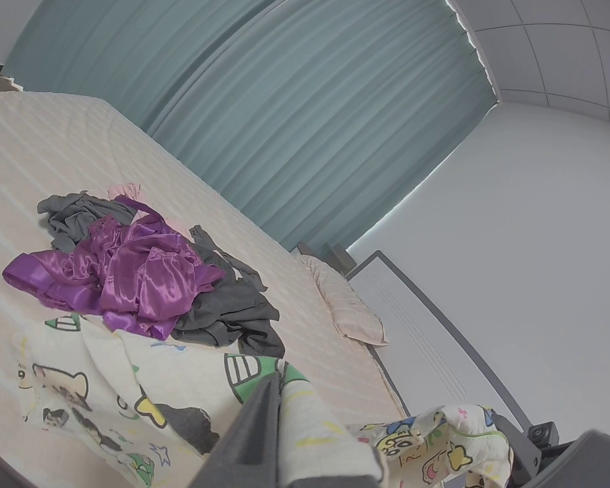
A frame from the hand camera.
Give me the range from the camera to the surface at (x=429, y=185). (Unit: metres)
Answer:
1.76 m
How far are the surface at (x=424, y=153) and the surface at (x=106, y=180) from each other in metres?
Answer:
2.10 m
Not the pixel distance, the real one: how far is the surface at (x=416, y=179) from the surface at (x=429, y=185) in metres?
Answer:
0.13 m
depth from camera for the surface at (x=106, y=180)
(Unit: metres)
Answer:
0.44 m
